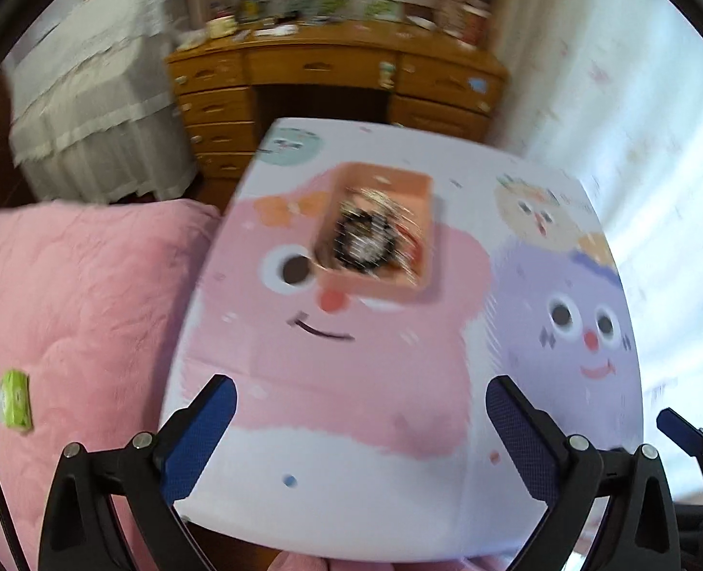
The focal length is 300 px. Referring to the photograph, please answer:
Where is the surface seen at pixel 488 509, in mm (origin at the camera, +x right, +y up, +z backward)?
(147, -240, -225)

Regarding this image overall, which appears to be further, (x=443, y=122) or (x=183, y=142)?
(x=183, y=142)

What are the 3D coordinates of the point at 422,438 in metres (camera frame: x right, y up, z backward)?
(0.072, -0.155, -0.267)

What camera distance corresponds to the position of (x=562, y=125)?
0.468 meters

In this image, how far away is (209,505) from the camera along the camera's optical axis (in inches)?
8.62

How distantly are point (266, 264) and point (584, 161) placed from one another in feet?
2.297

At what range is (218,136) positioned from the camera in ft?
3.394

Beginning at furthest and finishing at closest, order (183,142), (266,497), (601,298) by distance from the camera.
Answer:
(183,142), (601,298), (266,497)

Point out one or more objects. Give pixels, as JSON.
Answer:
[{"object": "pink quilted bed", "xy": [70, 304]}, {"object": "white curtain", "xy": [648, 136]}, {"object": "small green packet", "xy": [15, 401]}, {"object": "orange box", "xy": [410, 283]}]

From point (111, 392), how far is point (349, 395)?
1.519 ft

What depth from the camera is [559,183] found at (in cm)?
48.6

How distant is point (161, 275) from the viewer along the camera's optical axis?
1.696ft

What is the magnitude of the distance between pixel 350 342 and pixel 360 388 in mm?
51

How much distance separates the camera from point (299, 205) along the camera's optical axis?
40.6cm

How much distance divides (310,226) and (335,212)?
4.1 cm

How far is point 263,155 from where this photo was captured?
46.0cm

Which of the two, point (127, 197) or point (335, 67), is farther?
point (127, 197)

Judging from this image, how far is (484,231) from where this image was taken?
1.310 ft
